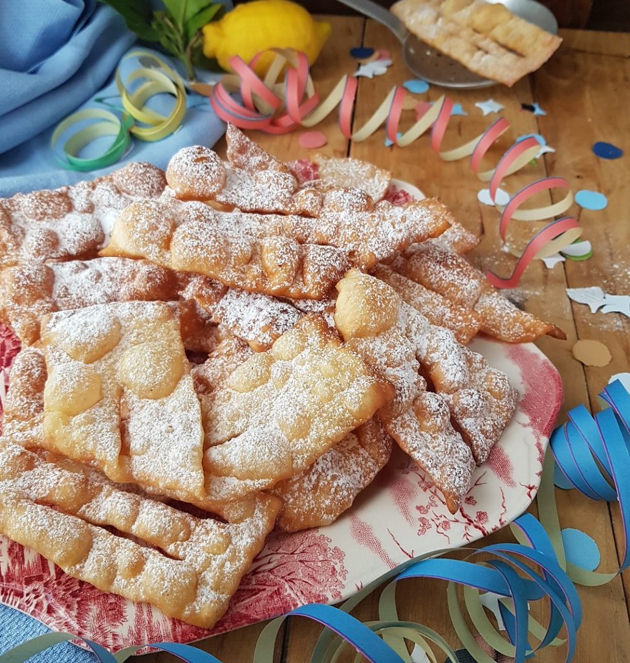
Teleop here, how wide is the curled ribbon at (310, 109) so I can set the jaws? No need to be exact. Reply in plain English.
Answer: 0.03 meters wide.
Which would measure longer end to end, the round paper confetti at (580, 549) or the fried pastry strip at (226, 254)? Reply in plain English.
Answer: The fried pastry strip is the bigger object.
Give an estimate of the distance between the fried pastry strip at (226, 254) and the curled ribbon at (310, 109). No need to be exact. Reply in plain English.
Answer: My estimate is 0.26 meters.
